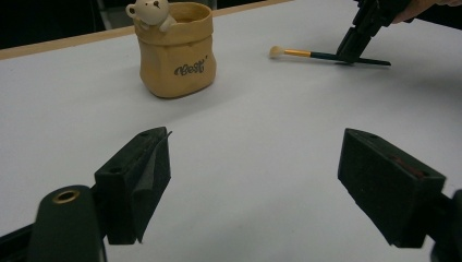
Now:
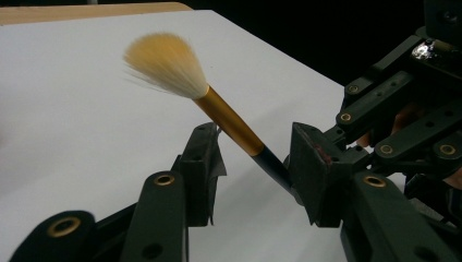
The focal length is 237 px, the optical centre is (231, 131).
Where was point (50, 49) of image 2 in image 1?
[223, 31]
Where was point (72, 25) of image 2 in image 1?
[230, 17]
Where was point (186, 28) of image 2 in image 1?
[314, 10]
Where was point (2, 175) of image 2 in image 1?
[221, 92]
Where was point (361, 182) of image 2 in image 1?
on the gripper
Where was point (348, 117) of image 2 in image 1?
moved
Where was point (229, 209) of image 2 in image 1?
[381, 124]
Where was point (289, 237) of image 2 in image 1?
[446, 149]
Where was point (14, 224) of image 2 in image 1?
[235, 114]
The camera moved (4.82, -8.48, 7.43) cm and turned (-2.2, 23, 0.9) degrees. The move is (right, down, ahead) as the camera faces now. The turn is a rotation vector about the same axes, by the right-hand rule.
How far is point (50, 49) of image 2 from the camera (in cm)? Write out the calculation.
Match in image 1: (223, 31)
Lens distortion: small
With the camera's turn undone = (223, 31) rotated by (2.2, -23, -0.9) degrees = (118, 10)
Shift in x = 118 - 50 = 68 px
Pixels from centre = 118 - 231 = -113 px
Depth = (focal length · move right - pixels from centre · move ahead) / shift = (237 · 4.82 - (-113) · 7.43) / 68 = (1142.34 - (-839.59)) / 68 = 1981.93 / 68 = 29.1 cm
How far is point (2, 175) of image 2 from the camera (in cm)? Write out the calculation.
Match in image 1: (221, 92)
Lens distortion: small
With the camera's turn undone = (221, 92) rotated by (2.2, -23, -0.9) degrees = (117, 79)
Shift in x = 117 - 2 = 115 px
Pixels from centre = 117 - 231 = -114 px
Depth = (focal length · move right - pixels from centre · move ahead) / shift = (237 · 4.82 - (-114) · 7.43) / 115 = (1142.34 - (-847.02)) / 115 = 1989.36 / 115 = 17.3 cm
